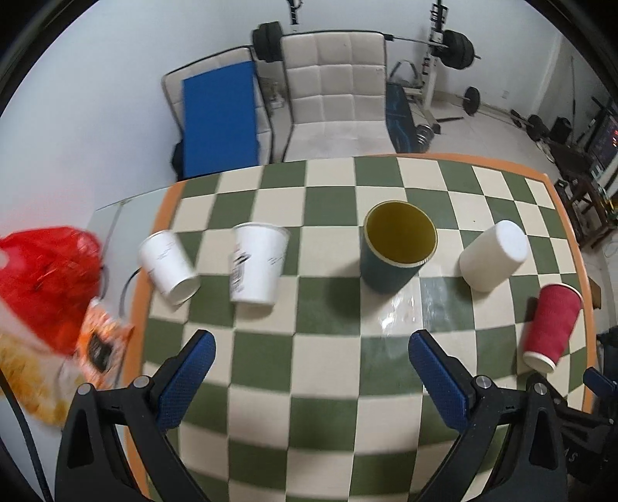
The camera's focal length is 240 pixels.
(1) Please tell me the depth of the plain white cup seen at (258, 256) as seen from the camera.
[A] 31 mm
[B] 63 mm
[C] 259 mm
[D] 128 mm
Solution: C
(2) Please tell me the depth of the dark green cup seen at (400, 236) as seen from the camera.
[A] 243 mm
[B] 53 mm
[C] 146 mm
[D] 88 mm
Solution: A
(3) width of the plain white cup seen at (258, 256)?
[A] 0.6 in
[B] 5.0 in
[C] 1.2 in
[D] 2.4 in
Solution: D
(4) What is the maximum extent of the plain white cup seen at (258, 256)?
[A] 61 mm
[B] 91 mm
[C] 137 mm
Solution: B
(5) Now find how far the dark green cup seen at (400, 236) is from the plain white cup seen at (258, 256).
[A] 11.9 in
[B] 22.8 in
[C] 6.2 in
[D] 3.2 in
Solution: C
